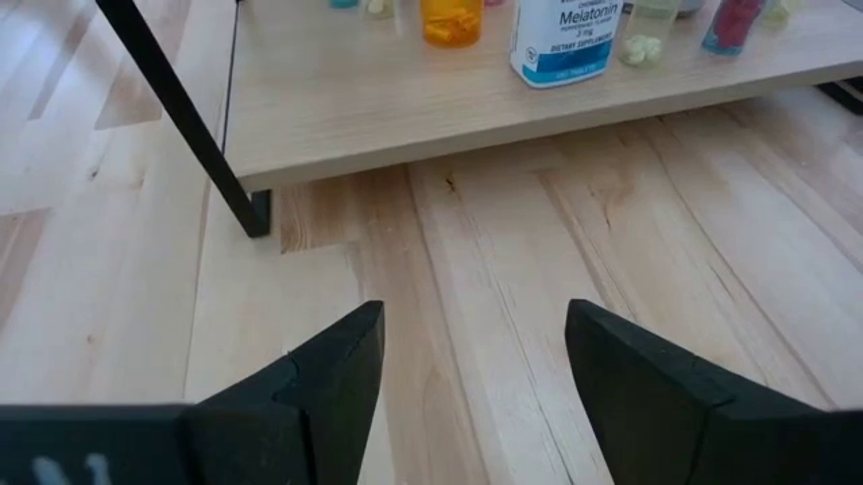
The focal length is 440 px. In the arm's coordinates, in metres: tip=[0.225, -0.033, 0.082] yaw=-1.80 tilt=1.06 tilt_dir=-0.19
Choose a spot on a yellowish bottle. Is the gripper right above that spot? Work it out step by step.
Yellowish bottle: at (460, 24)
Going straight down, the gripper lands at: (481, 436)
Error right in the picture ≈ -0.003 m
Error up in the picture ≈ 0.222 m
Picture right, in the arm's axes = (cos(yaw), sin(yaw)) = (cos(-1.80), sin(-1.80)) = (-0.227, -0.974)
Picture up, in the arm's axes = (-sin(yaw), cos(yaw)) = (0.974, -0.227)
Move = error right × picture right + error up × picture up = -0.003 × (-0.227, -0.974) + 0.222 × (0.974, -0.227) = (0.217, -0.047) m
New position = tip + move = (0.225, -0.033) + (0.217, -0.047) = (0.442, -0.080) m
Length of the move = √(0.217² + (-0.047)²) = 0.222 m
Lined up (within 0.02 m)? 0.222 ≥ 0.02, so no
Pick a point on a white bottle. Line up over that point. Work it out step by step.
White bottle: at (564, 28)
Going straight down, the gripper lands at: (481, 436)
Error right in the picture ≈ 0.048 m
Error up in the picture ≈ 0.166 m
Picture right, in the arm's axes = (cos(yaw), sin(yaw)) = (cos(-1.80), sin(-1.80)) = (-0.227, -0.974)
Picture up, in the arm's axes = (-sin(yaw), cos(yaw)) = (0.974, -0.227)
Move = error right × picture right + error up × picture up = 0.048 × (-0.227, -0.974) + 0.166 × (0.974, -0.227) = (0.151, -0.084) m
New position = tip + move = (0.225, -0.033) + (0.151, -0.084) = (0.376, -0.117) m
Length of the move = √(0.151² + (-0.084)²) = 0.173 m
Lined up before moving (within 0.02 m)? 0.173 ≥ 0.02, so no
